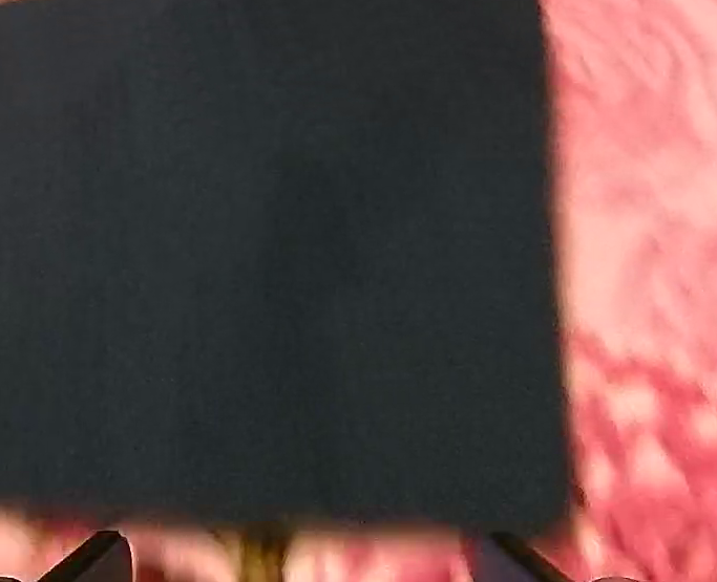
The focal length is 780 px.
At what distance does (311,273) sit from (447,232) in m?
0.05

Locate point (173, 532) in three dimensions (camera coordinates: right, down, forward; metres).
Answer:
(-0.067, 0.088, 0.270)

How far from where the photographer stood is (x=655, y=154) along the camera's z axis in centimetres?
30.8

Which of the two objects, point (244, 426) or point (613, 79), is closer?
point (244, 426)

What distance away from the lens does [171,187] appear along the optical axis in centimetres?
29.5

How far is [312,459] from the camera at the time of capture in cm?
26.3

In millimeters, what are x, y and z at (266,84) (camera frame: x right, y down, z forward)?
(-36, -83, 303)

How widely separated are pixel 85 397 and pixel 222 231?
0.08 metres

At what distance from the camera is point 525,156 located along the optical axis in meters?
0.28

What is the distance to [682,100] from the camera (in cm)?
31.8

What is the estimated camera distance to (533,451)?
25.5 centimetres

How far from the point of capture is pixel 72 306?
28.3cm

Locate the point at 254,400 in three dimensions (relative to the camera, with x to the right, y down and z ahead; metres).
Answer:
(-0.037, 0.038, 0.272)

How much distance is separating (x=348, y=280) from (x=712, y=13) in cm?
22.8

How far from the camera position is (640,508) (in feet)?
0.82

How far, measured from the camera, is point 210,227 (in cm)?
28.9

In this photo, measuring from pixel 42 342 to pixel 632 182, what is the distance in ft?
0.79

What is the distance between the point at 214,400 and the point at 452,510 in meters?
0.09

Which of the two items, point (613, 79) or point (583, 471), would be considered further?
point (613, 79)

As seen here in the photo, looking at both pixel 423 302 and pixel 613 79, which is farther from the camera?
pixel 613 79

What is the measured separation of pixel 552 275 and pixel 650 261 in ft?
0.15
